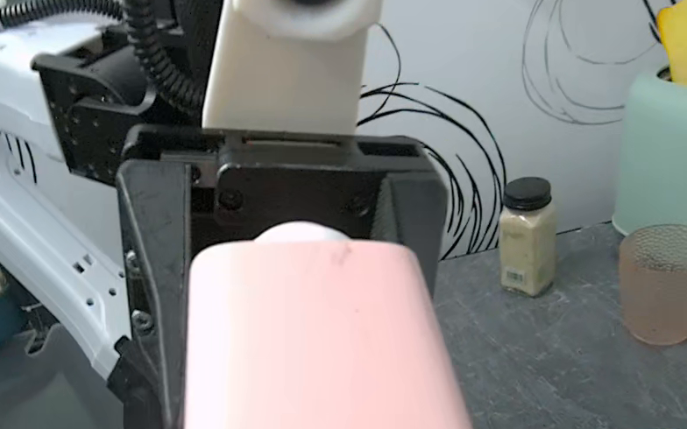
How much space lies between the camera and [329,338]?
0.109 meters

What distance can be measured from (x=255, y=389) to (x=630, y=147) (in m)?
0.612

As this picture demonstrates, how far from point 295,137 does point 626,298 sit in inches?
17.93

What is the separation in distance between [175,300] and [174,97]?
99mm

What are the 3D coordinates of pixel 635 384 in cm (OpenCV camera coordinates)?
(24.3, 13.7, 50.7)

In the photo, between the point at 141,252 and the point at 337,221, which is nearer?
the point at 141,252

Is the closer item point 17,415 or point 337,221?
point 337,221

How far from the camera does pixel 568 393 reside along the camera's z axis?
509 millimetres

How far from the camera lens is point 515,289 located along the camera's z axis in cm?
64.4

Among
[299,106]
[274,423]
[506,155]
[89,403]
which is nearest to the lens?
[274,423]

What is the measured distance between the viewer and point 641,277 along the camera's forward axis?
0.519 m

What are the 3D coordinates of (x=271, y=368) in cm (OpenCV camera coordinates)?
(-1.3, 2.6, 10.2)

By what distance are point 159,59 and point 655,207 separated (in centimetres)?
54.5

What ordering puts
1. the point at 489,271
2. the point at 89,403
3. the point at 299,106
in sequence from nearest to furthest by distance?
the point at 299,106 < the point at 89,403 < the point at 489,271

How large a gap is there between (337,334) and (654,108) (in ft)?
1.876

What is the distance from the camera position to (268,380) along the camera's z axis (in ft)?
0.327

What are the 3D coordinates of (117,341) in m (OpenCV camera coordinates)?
(-0.164, 0.086, 0.402)

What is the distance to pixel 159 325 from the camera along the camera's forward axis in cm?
13.6

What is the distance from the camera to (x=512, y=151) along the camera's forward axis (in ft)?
2.484

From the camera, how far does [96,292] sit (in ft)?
1.342

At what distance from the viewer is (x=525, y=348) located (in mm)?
566

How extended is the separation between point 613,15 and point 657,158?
183 millimetres

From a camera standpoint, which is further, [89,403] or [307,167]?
[89,403]
